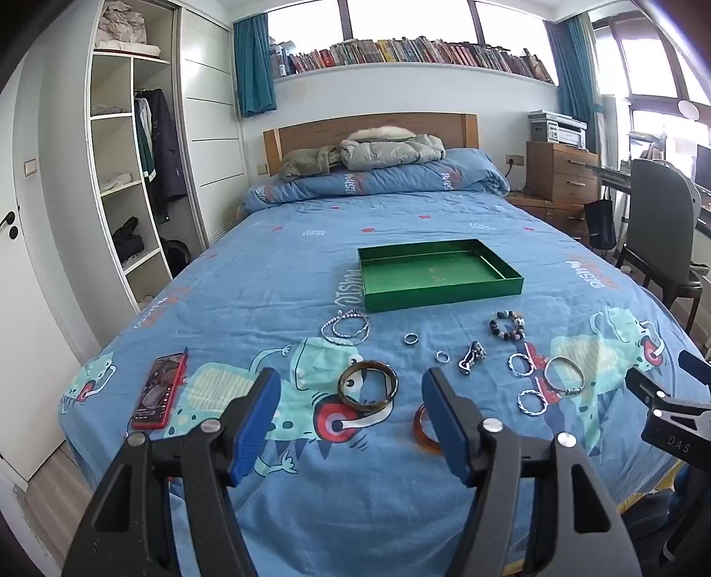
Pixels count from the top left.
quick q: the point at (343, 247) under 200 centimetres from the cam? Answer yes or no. yes
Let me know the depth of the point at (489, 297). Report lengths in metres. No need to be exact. around 0.44 metres
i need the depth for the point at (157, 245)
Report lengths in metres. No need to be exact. around 1.11 metres
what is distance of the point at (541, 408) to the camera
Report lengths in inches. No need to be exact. around 10 inches
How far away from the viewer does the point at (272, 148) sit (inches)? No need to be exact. around 68 inches
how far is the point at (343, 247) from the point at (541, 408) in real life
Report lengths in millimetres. around 606 millimetres
